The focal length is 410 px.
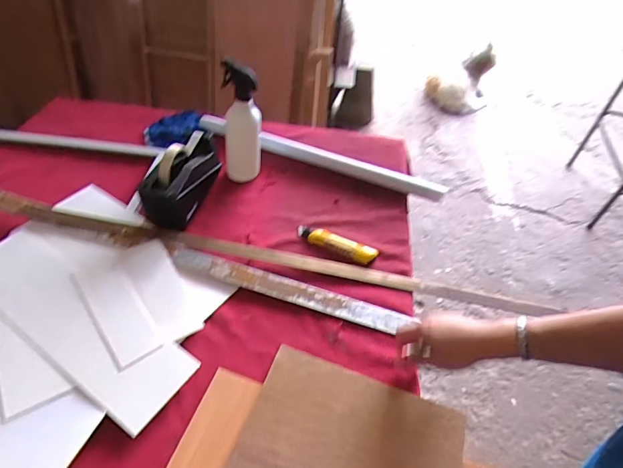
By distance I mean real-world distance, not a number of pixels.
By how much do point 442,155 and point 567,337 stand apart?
2032 mm

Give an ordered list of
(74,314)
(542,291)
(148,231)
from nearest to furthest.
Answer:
(74,314) < (148,231) < (542,291)

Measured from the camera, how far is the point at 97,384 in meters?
0.56

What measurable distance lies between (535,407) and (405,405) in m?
1.06

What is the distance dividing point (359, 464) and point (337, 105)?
7.356ft

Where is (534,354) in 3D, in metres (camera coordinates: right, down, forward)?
(0.265, 0.143, 0.492)

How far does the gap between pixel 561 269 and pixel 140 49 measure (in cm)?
202.3

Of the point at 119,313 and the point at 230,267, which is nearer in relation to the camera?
the point at 119,313

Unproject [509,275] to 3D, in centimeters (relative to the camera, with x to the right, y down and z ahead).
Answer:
(85.2, 17.7, 177.8)

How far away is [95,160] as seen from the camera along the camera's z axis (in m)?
0.93

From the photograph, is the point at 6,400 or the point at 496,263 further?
the point at 496,263

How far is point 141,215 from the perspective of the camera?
78.1 cm

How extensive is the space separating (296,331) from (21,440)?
0.37m

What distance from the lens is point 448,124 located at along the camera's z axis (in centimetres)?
263.9

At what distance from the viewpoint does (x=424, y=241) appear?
74.46 inches

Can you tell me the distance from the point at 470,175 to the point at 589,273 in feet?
2.44

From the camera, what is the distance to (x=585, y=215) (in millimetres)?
2091

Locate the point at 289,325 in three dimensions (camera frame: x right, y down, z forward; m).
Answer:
(-0.034, 0.144, 0.651)

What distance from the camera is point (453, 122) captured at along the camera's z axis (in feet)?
8.76

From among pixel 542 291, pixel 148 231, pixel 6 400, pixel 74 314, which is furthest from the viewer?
pixel 542 291

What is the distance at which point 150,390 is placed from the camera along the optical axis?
0.56 metres

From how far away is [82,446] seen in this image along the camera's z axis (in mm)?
507

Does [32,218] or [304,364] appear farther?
[32,218]
